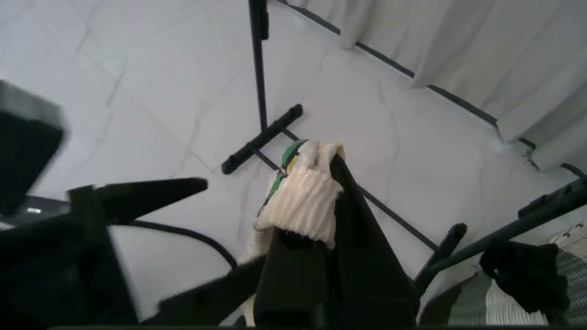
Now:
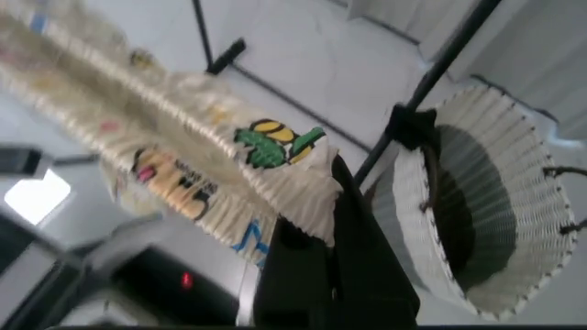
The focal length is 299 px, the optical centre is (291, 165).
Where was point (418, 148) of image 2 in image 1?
[538, 311]
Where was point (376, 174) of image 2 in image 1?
[447, 281]
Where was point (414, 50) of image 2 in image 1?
[490, 130]
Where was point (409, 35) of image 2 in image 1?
[485, 112]
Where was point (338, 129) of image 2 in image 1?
[398, 217]
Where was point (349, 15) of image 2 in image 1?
[415, 84]
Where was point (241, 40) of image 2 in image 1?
[299, 106]
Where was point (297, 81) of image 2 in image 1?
[355, 154]
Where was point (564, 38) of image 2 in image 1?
out of view
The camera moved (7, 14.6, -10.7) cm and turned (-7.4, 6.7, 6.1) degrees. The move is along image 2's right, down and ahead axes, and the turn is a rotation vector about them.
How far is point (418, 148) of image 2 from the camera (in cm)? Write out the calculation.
Same point in image 1: (538, 311)
Lens distortion: small
Without the rotation = (538, 311) rotated by (7.4, -6.7, -6.1) degrees = (485, 235)
Disparity in y = 235 - 148 = 87 px
Pixels from centre = 235 - 165 = 70 px
Depth = (focal length * move down - pixels from centre * move ahead) / disparity = (299 * 14.6 - 70 * (-10.7)) / 87 = (4365.4 - (-749)) / 87 = 5114.4 / 87 = 58.8 cm
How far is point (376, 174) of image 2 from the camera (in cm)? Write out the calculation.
Same point in image 1: (447, 281)
Lens distortion: small
Without the rotation = (447, 281) rotated by (7.4, -6.7, -6.1) degrees = (409, 220)
Disparity in y = 220 - 174 = 46 px
Pixels from centre = 220 - 165 = 55 px
Depth = (focal length * move down - pixels from centre * move ahead) / disparity = (299 * 14.6 - 55 * (-10.7)) / 46 = (4365.4 - (-588.5)) / 46 = 4953.9 / 46 = 107.7 cm
